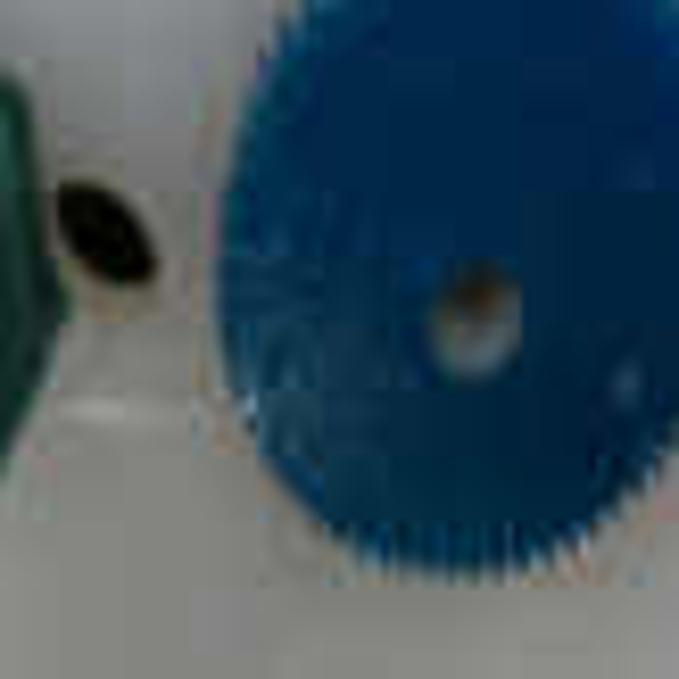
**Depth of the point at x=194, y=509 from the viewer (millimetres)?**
338 millimetres

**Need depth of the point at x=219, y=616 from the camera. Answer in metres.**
0.351 metres

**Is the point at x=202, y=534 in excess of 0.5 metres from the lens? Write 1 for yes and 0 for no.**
0

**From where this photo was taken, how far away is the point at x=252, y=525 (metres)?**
0.338 metres

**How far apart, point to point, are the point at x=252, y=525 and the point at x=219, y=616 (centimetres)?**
6.7 centimetres

